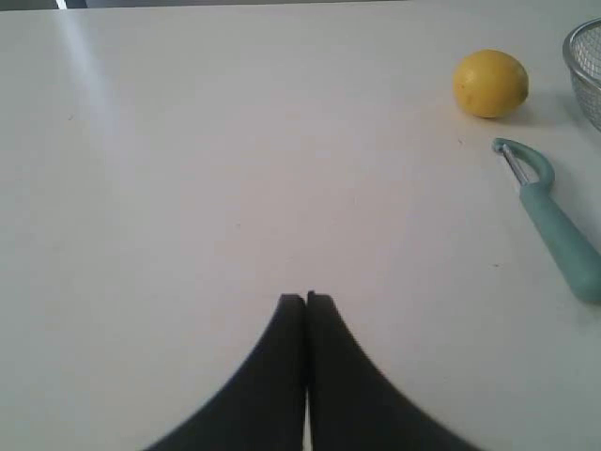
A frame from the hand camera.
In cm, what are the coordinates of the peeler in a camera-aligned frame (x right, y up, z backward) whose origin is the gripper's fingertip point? 16.4, 2.2, -18.5
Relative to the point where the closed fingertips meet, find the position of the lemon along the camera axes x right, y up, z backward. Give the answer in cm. 15.8, 13.4, -27.3
